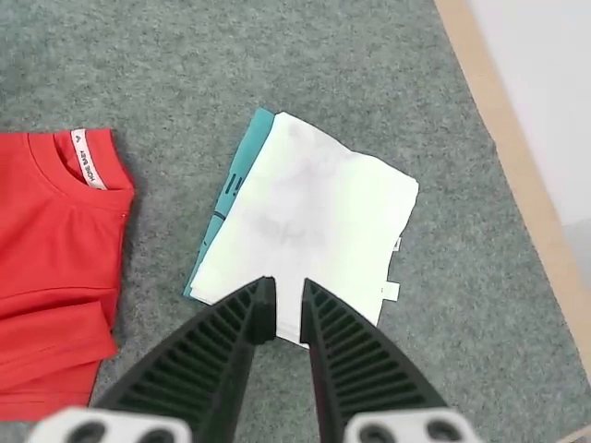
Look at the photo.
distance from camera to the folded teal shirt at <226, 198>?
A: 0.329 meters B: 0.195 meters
A: 0.329 meters
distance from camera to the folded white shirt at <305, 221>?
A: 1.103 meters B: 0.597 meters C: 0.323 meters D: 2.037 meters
C: 0.323 meters
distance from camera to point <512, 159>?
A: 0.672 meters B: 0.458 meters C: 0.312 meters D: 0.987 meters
B: 0.458 meters
